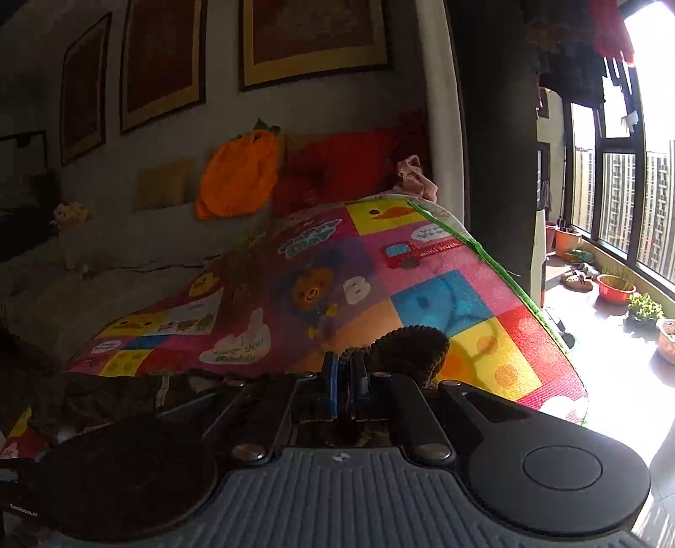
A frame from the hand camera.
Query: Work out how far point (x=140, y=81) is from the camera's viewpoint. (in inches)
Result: 49.5 inches
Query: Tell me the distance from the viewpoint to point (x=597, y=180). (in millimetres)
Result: 2117 millimetres
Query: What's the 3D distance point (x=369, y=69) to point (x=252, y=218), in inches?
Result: 30.9 inches
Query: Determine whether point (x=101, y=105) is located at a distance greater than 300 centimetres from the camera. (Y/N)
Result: N
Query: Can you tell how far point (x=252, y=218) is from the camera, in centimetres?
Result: 114.2 centimetres
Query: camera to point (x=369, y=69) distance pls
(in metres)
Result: 1.068 metres
